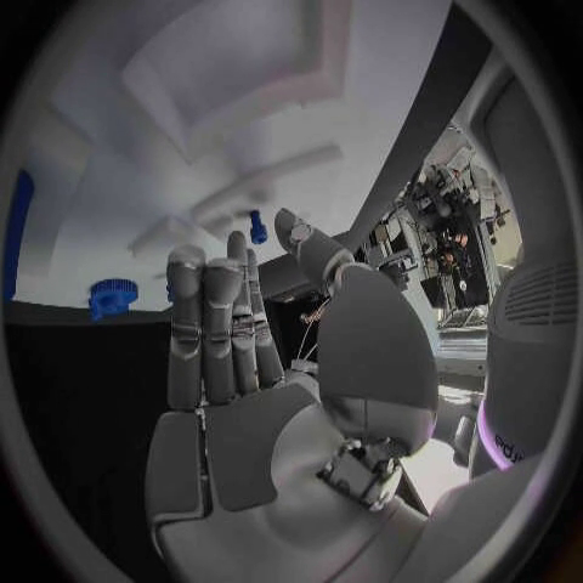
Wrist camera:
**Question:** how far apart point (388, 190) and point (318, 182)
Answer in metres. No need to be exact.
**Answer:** They're about 0.11 metres apart.

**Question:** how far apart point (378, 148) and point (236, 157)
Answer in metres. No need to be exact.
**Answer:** They're about 0.10 metres apart.

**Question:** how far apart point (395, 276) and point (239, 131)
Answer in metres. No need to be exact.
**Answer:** They're about 1.43 metres apart.

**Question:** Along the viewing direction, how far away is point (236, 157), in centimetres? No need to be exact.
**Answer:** About 8 centimetres.

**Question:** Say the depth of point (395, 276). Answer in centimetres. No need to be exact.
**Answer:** That's 116 centimetres.

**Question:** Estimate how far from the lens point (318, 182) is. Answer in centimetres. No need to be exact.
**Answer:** 12 centimetres or so.

